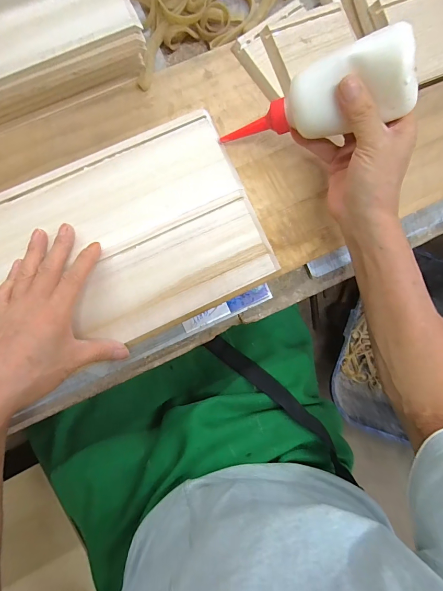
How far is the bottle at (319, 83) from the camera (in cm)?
27.9
